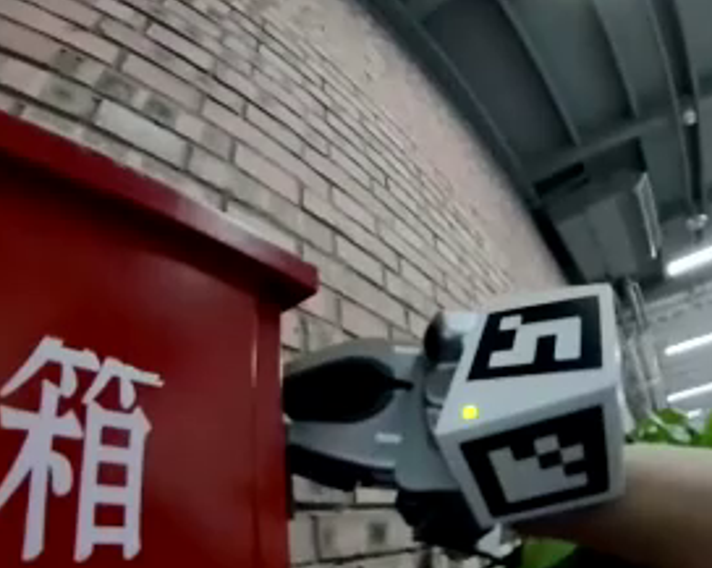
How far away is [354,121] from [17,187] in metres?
0.901

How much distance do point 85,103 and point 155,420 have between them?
1.455ft

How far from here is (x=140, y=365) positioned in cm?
12.0

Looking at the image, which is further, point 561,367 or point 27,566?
point 561,367

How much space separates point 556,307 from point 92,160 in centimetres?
18.9

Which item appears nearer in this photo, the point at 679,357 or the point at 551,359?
the point at 551,359

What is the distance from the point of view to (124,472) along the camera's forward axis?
0.318 feet

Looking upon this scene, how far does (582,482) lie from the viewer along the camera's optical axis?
0.124 meters

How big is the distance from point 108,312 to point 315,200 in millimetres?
547

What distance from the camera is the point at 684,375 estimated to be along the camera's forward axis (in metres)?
3.377

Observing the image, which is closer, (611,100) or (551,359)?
(551,359)

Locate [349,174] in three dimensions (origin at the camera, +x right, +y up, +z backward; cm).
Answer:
(-1.2, 21.1, -78.8)

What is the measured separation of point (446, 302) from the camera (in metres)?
0.883

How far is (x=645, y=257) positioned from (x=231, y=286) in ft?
12.443

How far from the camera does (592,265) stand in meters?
3.166

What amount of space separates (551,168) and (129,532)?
3.066 m

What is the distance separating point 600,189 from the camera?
272.4 cm

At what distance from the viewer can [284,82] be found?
766 mm

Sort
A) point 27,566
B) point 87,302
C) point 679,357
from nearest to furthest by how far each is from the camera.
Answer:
point 27,566 < point 87,302 < point 679,357

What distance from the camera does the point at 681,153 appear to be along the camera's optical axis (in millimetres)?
2540

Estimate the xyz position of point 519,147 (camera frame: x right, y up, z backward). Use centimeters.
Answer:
(107.5, 96.1, -267.5)

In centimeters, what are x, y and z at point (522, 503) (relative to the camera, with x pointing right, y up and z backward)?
(6.8, -8.3, -13.2)

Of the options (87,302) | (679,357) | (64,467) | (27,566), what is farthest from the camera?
(679,357)
